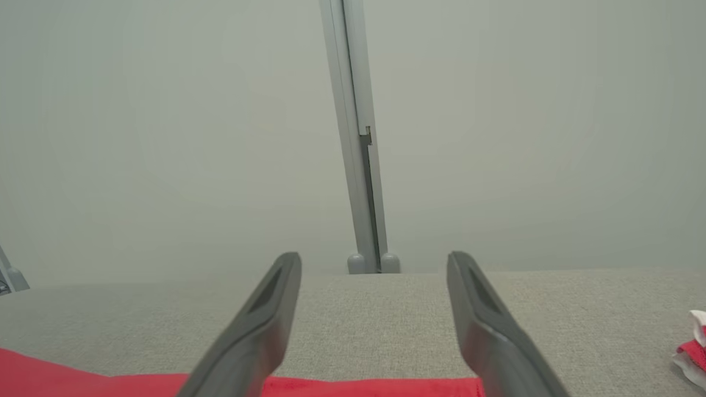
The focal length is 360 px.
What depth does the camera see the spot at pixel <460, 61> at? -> about 61.0 cm
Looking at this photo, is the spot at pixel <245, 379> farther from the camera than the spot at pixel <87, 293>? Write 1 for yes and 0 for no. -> 0
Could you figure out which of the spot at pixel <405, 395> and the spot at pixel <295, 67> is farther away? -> the spot at pixel <295, 67>
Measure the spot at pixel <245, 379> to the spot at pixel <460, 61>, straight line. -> about 63.3 cm
